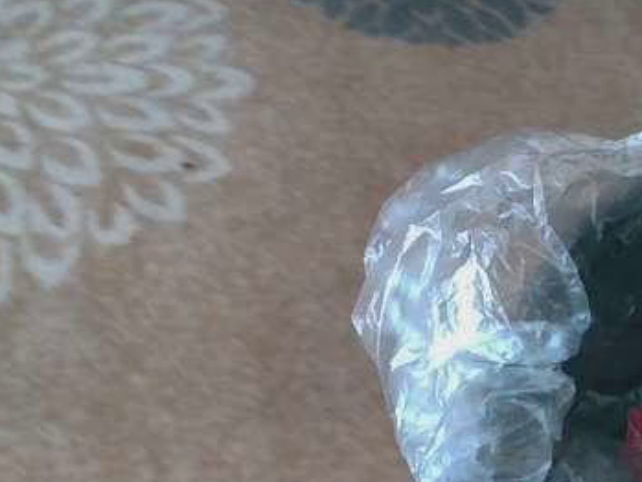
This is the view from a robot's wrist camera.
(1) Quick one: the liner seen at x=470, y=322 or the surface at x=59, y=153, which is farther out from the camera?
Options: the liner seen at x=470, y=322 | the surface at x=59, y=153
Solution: the surface at x=59, y=153
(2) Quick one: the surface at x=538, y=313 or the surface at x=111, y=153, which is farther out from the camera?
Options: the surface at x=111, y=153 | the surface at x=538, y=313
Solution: the surface at x=111, y=153
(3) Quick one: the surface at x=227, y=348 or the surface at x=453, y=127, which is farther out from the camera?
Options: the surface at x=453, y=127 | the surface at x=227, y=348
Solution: the surface at x=453, y=127
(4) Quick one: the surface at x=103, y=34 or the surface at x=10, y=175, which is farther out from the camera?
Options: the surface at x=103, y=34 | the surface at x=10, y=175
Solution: the surface at x=103, y=34
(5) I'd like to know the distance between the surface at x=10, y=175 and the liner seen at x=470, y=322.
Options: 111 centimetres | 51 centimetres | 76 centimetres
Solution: 51 centimetres
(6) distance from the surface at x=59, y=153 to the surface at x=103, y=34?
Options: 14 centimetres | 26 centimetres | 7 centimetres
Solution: 14 centimetres
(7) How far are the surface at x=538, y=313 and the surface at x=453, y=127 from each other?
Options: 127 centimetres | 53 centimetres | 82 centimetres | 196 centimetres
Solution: 53 centimetres
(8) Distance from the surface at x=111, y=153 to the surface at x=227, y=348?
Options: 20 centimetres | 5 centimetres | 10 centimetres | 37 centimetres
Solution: 20 centimetres
